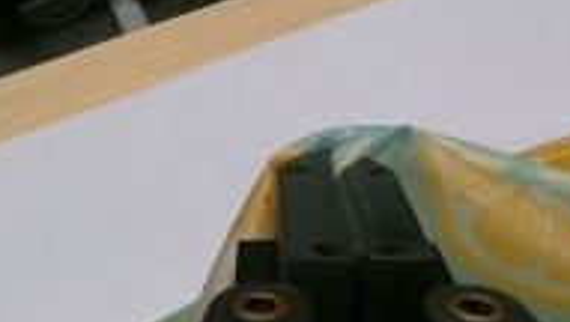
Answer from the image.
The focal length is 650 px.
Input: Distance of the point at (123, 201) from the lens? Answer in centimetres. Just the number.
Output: 28.9
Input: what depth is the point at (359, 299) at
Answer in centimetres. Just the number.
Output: 8.4
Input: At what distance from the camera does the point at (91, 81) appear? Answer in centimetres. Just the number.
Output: 39.4
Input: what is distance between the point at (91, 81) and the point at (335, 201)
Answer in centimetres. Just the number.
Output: 32.3
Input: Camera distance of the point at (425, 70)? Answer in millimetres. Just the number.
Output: 335
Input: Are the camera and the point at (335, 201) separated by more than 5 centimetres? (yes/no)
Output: yes
